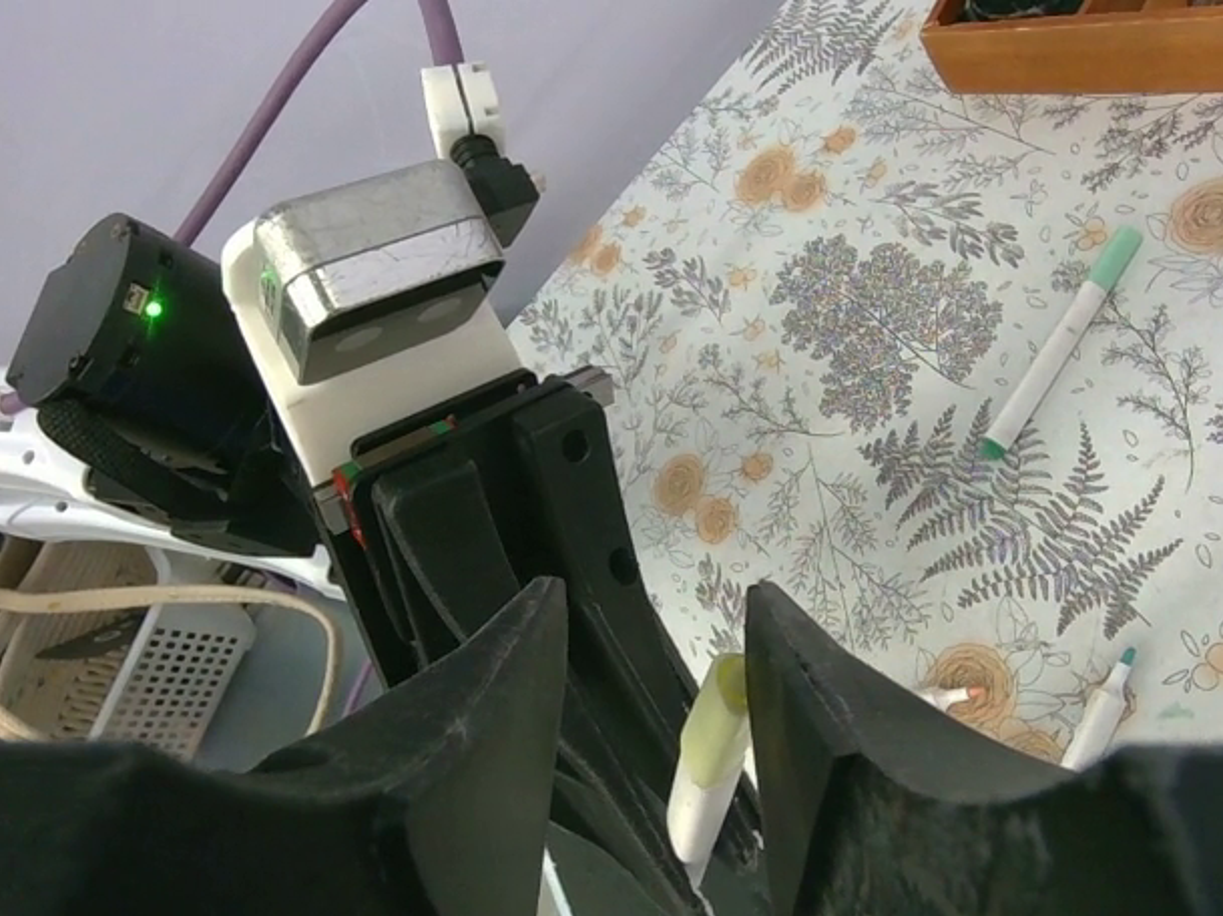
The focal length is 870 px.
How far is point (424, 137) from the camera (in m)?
0.639
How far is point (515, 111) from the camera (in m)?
0.653
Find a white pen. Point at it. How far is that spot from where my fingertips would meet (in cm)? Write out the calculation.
Where the fingertips would meet: at (653, 594), depth: about 14.9 cm
White pen: at (1115, 260), depth: about 39.9 cm
Forward = object depth - fingertip depth = 39.9 - 14.9 = 25.0 cm
Right of the fingertips: about 21.2 cm
Down from the fingertips: about -12.5 cm
Distance = sqrt(forward^2 + right^2 + down^2) = sqrt(25.0^2 + 21.2^2 + (-12.5)^2) = 35.1 cm
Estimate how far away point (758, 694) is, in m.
0.116
